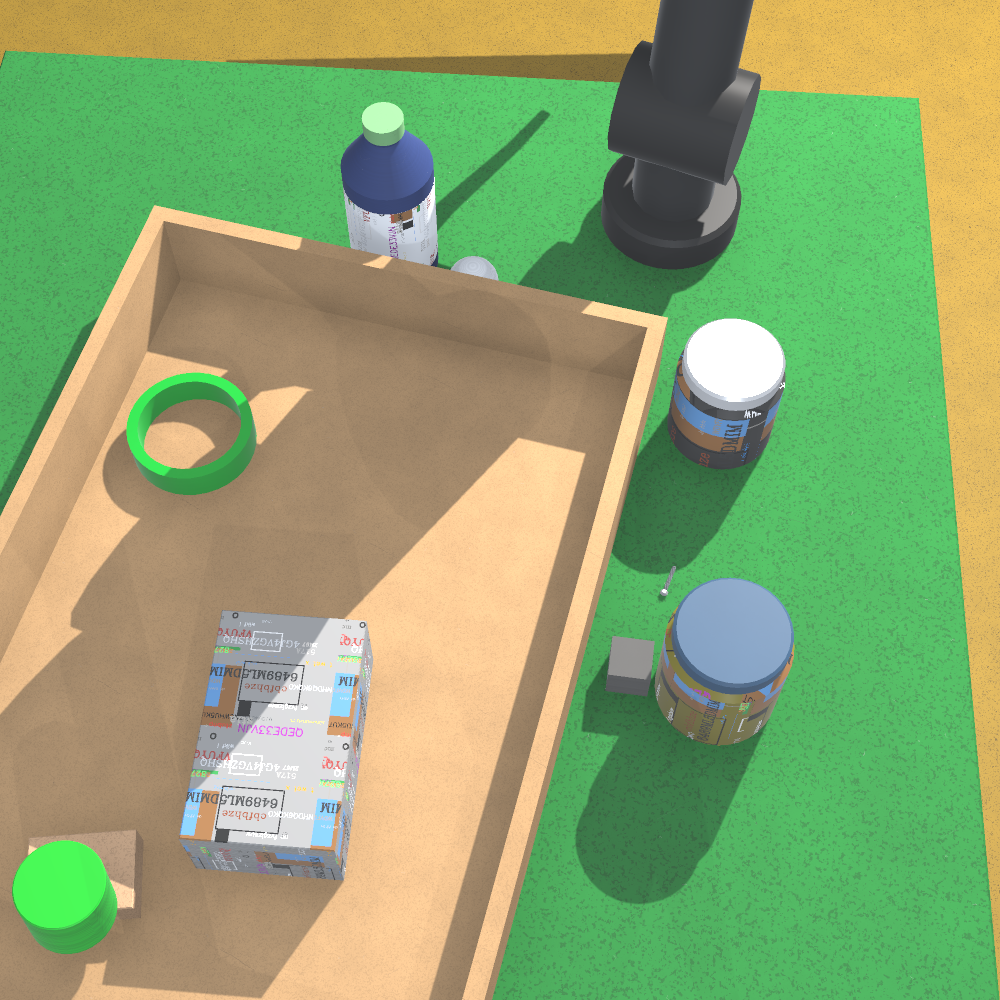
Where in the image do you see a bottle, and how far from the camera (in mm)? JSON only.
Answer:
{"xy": [390, 189], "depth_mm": 1115}

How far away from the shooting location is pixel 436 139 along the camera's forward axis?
1.297 m

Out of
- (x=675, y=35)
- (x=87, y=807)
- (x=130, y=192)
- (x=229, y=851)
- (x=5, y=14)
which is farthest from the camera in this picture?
(x=5, y=14)

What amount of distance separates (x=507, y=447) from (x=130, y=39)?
1709 millimetres

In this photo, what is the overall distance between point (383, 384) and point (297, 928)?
0.415 meters

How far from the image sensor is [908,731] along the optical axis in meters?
1.035

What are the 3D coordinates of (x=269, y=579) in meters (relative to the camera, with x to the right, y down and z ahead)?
(-0.164, 0.057, 1.087)

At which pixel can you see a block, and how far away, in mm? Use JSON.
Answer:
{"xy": [630, 666], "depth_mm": 1027}

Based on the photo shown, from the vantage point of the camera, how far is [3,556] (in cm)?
102.1

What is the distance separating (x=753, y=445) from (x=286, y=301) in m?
0.384

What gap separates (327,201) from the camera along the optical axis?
126.3 cm

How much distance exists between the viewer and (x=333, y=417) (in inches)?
45.47

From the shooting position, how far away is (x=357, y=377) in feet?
3.848

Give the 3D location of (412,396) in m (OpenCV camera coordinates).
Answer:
(-0.067, -0.079, 1.164)

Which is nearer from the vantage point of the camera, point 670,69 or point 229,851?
point 229,851

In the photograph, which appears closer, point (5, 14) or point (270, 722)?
point (270, 722)

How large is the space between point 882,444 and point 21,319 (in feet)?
2.214

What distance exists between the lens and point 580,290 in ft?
3.997

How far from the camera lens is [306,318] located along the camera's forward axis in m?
1.200
